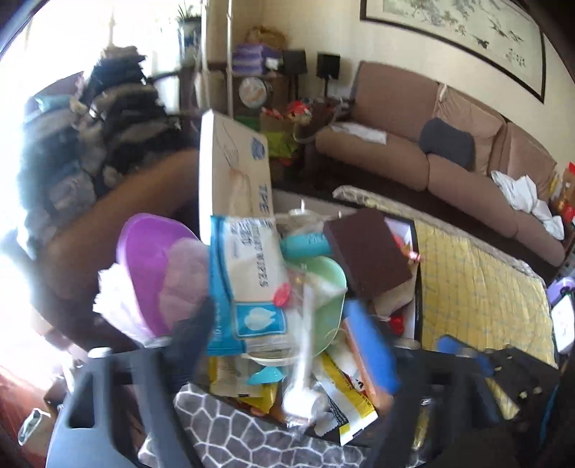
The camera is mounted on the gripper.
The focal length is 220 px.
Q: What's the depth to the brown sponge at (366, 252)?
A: Approximately 0.224 metres
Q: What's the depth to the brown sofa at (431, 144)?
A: Approximately 1.051 metres
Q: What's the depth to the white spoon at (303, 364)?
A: Approximately 0.151 metres
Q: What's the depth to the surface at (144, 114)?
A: Approximately 0.593 metres
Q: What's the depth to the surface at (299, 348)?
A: Approximately 0.162 metres
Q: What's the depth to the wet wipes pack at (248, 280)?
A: Approximately 0.194 metres
